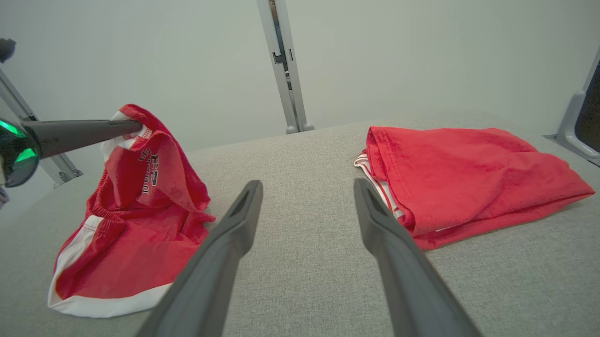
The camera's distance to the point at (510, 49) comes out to 71.0 centimeters.
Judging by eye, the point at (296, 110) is 87.0 centimeters from the camera.
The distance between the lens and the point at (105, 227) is 28.8 centimeters.
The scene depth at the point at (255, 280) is 23.4 centimeters.
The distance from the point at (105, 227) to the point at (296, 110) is 69.2 centimeters.
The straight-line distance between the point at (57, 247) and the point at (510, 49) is 121.9 centimeters.
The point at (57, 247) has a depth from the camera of 33.1 centimeters.
